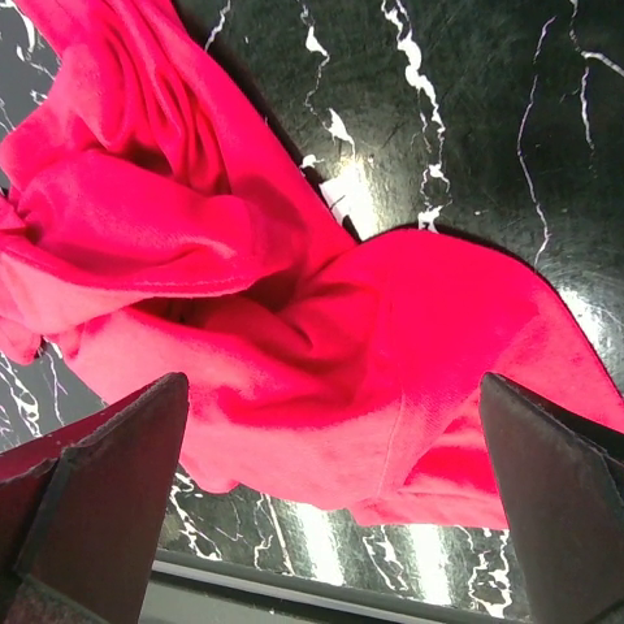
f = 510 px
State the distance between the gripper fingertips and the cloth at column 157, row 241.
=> 101mm in a straight line.
